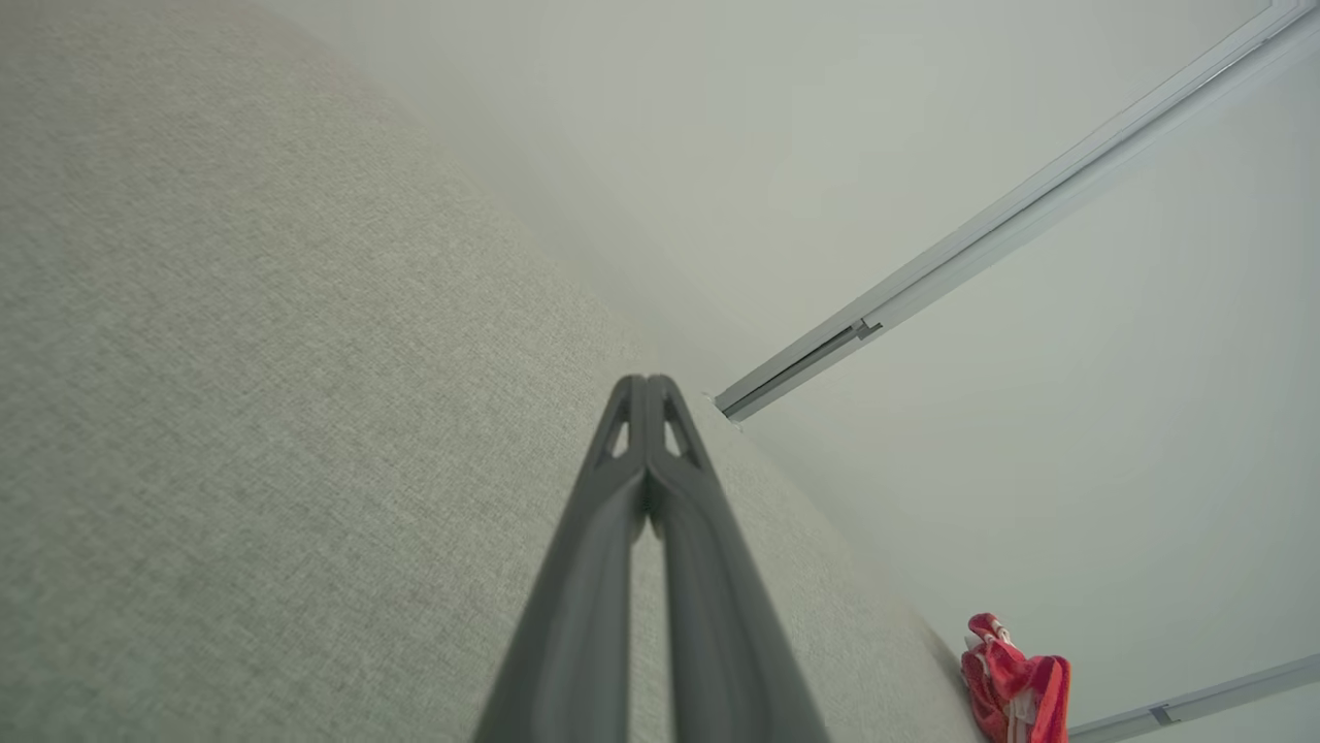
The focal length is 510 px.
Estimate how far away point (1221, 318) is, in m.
0.638
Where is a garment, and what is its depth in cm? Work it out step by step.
Pixel: (1015, 682)
Edge pixels: (964, 677), (1069, 677)
Apparent span = 1069 - 964 = 105 px
Real span ≈ 9.9 cm
Distance from the camera = focal length · real span / apparent span = 510 · 9.9 / 105 = 48.1 cm
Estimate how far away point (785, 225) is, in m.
0.678
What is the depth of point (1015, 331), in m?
0.695
